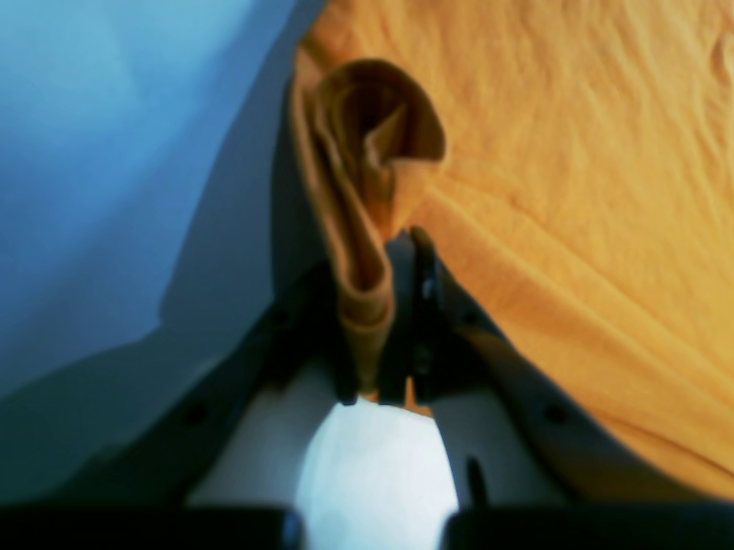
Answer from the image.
What's the distance between the spot at column 74, row 244 and the spot at column 14, row 63 in m?
=> 0.041 metres.
Check which of the spot at column 17, row 32 and the t-shirt at column 608, row 228 is farther from the camera.
=> The t-shirt at column 608, row 228.
closer to camera: the spot at column 271, row 261 or the spot at column 208, row 460?
=> The spot at column 208, row 460.
distance from camera to the spot at column 74, row 244 in m?
=> 0.096 metres.
Please report the distance between the lens and the spot at column 14, row 63. Give it in m.
=> 0.093 metres.
Which object lies further away from the lens, the spot at column 595, row 359 or the spot at column 378, row 352?
=> The spot at column 595, row 359.
